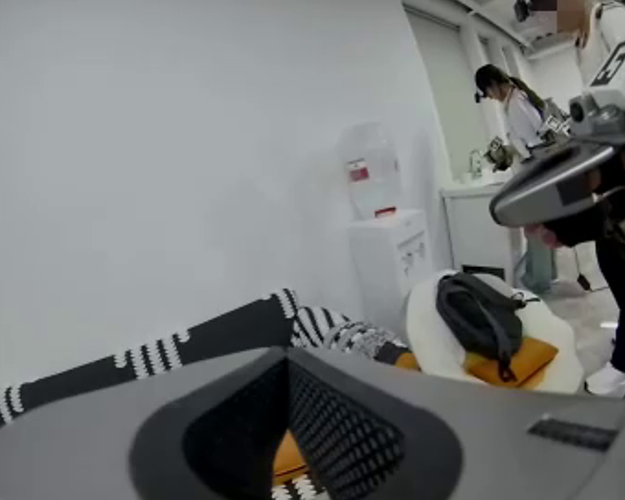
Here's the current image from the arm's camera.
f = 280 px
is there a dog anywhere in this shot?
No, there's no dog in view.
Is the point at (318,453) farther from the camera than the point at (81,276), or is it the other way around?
The point at (81,276)
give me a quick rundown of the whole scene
It's a bright indoor room with a plain white wall and a water dispenser standing near the corner. A white rounded seat or surface has a dark backpack and an orange-brown item on it, and a black and white patterned textile runs along the lower left. Two people are on the right, one by a counter in the back and one closer, partly cut off by the frame.
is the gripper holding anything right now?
No, nothing is visibly held in the gripper.
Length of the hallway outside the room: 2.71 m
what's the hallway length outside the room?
The hallway outside the room is 2.71 m long.
